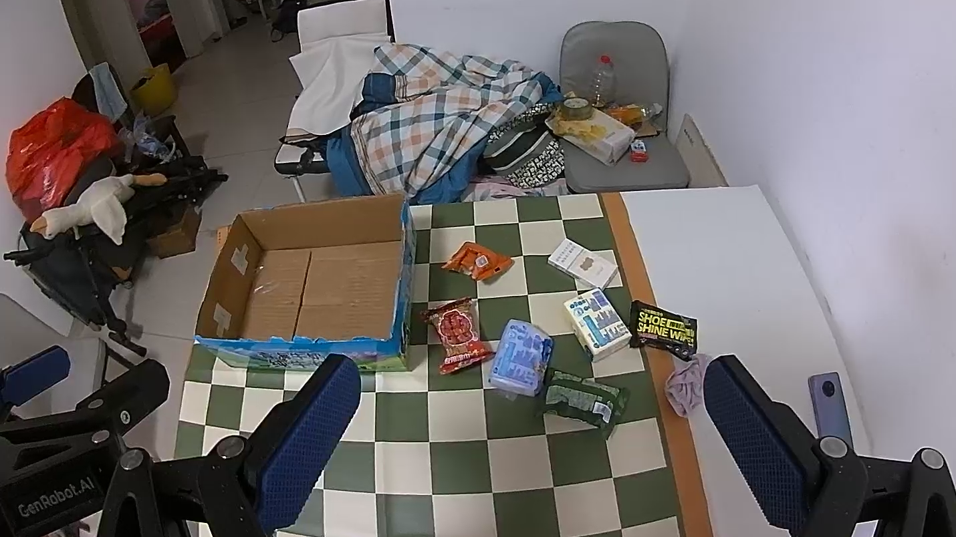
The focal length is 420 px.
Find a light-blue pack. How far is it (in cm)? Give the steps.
Location: (522, 356)
Opposite edges: (495, 352), (548, 365)
Size in pixels = sqrt((548 - 495)**2 + (365 - 352)**2) = 55 px
Actual size ~ 7.7 cm
Depth = focal length * actual size / size in pixels = 420 * 7.7 / 55 = 58.8 cm
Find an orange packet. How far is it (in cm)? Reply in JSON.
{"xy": [479, 262], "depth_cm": 67.9}
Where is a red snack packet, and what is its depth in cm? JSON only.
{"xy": [458, 334], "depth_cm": 59.5}
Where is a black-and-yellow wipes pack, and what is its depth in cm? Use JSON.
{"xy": [664, 329], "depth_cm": 62.1}
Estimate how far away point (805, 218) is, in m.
0.734
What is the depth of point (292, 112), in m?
1.284
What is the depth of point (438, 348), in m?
0.603
